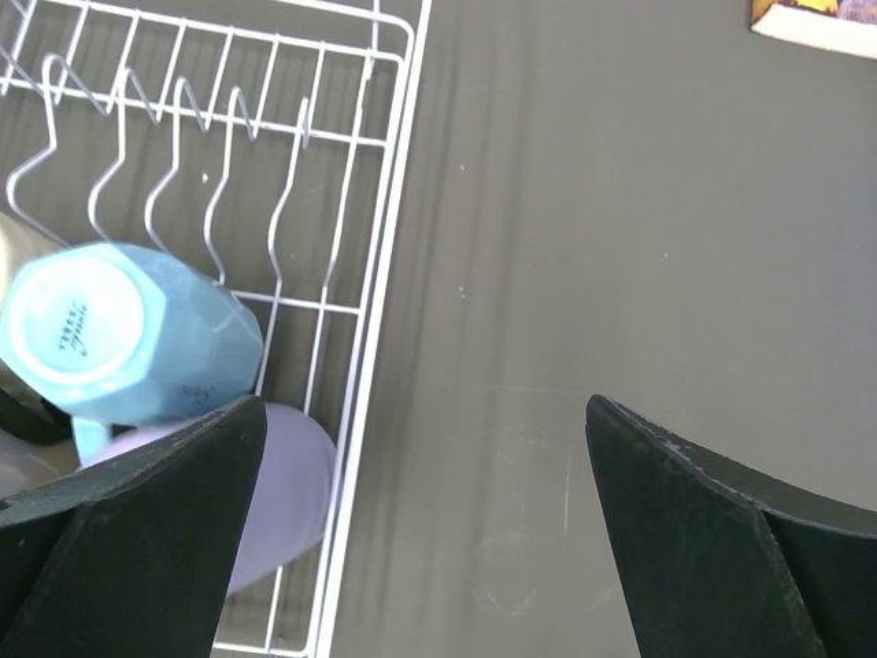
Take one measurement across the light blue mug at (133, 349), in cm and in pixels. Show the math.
Actual size ~ 7.7 cm
Edge pixels: (91, 244), (162, 422)
Apparent size = sqrt((162 - 91)**2 + (422 - 244)**2) = 192 px
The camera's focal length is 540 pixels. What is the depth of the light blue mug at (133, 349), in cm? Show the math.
Depth = focal length * actual size / apparent size = 540 * 7.7 / 192 = 21.7 cm
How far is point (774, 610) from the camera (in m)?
0.07
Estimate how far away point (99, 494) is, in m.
0.08
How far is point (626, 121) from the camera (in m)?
0.38
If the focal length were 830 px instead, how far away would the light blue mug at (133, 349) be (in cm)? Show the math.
Depth = focal length * actual size / apparent size = 830 * 7.7 / 192 = 33.3 cm
